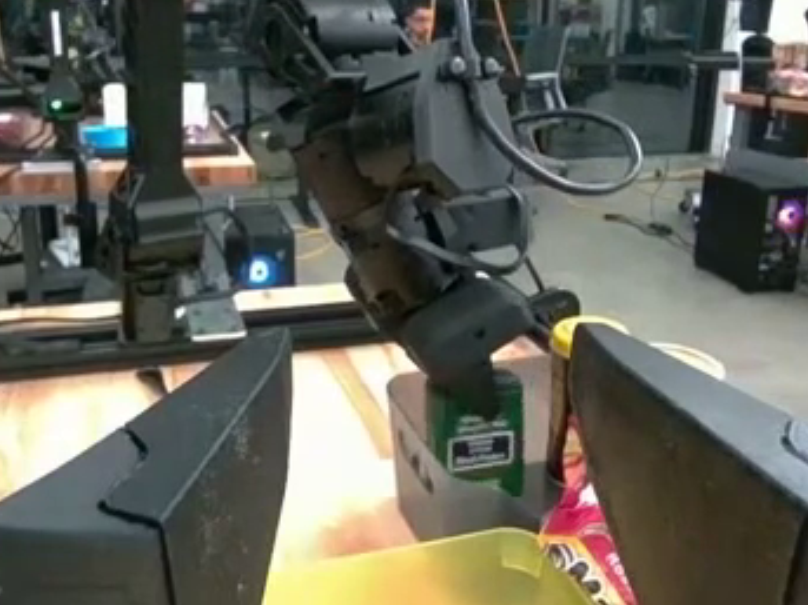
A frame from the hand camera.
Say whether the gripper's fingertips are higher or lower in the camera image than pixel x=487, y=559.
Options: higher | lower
higher
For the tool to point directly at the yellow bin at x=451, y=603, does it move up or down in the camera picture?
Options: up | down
down
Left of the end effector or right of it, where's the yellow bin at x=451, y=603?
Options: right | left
right
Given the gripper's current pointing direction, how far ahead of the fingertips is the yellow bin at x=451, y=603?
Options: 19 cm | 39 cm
19 cm
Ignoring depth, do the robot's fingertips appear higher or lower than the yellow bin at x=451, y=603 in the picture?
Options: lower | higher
higher
